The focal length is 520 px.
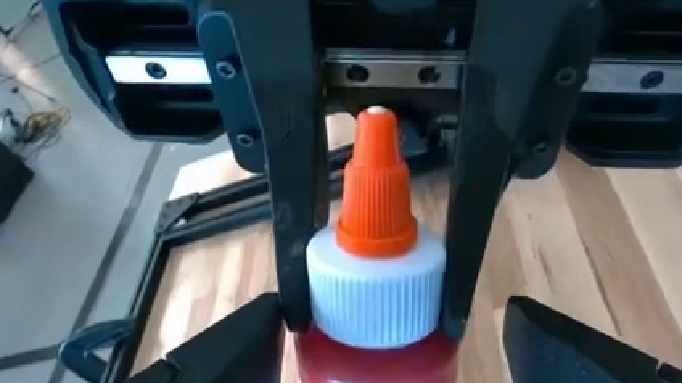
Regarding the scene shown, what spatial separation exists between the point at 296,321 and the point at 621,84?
108 mm

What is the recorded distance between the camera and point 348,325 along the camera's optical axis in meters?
0.087

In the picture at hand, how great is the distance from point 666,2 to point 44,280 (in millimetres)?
2937

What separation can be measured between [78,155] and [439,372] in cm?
386.4

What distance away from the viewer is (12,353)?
226.1 cm

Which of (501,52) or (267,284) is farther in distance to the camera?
(267,284)

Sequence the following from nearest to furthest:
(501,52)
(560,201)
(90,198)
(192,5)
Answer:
(501,52) < (192,5) < (560,201) < (90,198)

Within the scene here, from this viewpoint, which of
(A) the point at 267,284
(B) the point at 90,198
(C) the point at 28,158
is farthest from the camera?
(C) the point at 28,158

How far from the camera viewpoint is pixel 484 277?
18.71 inches

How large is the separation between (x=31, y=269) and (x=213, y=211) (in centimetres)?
248.3

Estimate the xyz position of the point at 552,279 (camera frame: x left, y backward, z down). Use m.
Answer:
(-0.184, -0.443, 0.076)

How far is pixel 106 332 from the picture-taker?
596 mm

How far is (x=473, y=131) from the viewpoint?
0.107 m

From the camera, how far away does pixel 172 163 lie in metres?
2.874

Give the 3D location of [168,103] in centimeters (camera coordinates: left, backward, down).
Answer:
(5.6, -17.4, -2.8)

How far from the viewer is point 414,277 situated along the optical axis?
0.084 m

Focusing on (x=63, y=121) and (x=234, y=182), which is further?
(x=63, y=121)

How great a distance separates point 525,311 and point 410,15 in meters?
0.081

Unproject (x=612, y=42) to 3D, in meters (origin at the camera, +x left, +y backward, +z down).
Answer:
(-0.072, -0.139, -0.040)

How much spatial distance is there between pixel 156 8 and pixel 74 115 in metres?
4.498

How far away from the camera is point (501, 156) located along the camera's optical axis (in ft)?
0.346

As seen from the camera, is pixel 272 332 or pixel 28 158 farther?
pixel 28 158

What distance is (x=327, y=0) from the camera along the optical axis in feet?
0.459
